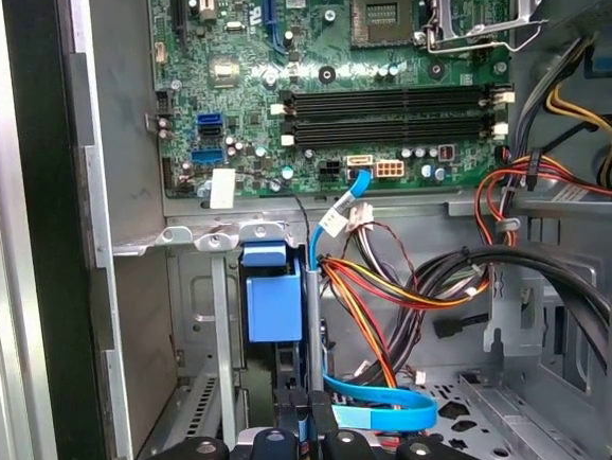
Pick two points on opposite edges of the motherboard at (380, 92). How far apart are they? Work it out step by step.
Real span ≈ 23.5 cm
Opposite edges: (156, 92), (507, 92)
Apparent span = 507 − 156 = 351 px
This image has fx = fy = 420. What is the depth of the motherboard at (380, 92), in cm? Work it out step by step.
Depth = focal length × real span ÷ apparent span = 420 × 23.5 ÷ 351 = 28.1 cm
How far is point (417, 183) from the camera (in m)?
0.299
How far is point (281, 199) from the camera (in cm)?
30.9
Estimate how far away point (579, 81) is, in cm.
29.5
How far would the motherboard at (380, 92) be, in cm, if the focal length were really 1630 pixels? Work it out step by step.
Depth = focal length × real span ÷ apparent span = 1630 × 23.5 ÷ 351 = 109.1 cm
